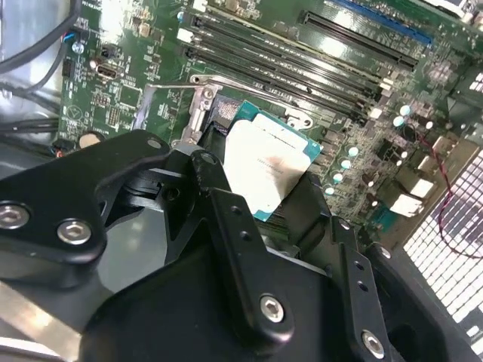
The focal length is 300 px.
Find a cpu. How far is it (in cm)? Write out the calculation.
Pixel: (272, 166)
Edge pixels: (225, 137), (294, 186)
Span in pixels = sqrt((294 - 225)^2 + (186 - 137)^2) = 85 px
True span ≈ 4.2 cm
Depth = focal length * true span / span in pixels = 300 * 4.2 / 85 = 14.8 cm
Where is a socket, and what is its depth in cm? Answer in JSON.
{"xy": [220, 113], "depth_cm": 23.7}
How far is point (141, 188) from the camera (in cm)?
10.6
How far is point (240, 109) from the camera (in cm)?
13.8
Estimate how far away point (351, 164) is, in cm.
26.3
